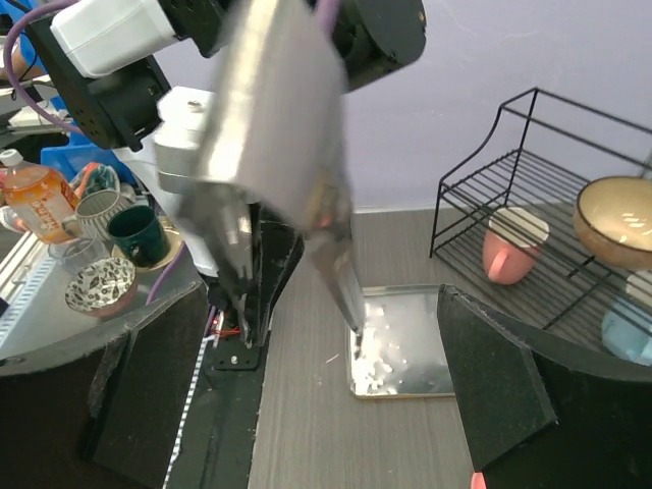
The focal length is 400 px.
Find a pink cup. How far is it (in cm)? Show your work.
Position in the image: (507, 262)
Edges: (486, 234), (535, 258)
Apparent size = sqrt((535 - 486)^2 + (258 - 234)^2) = 55 px
True size ≈ 8.0 cm
Distance = focal length * true size / apparent size = 400 * 8.0 / 55 = 58.2 cm
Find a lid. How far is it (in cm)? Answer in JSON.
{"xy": [10, 157], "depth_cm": 72.1}
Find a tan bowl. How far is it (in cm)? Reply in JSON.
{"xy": [612, 219], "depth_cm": 49.1}
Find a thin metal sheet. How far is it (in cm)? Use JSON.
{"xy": [397, 357], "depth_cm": 58.2}
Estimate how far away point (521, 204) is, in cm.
77.5
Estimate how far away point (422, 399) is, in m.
0.536
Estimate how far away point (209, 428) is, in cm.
53.7
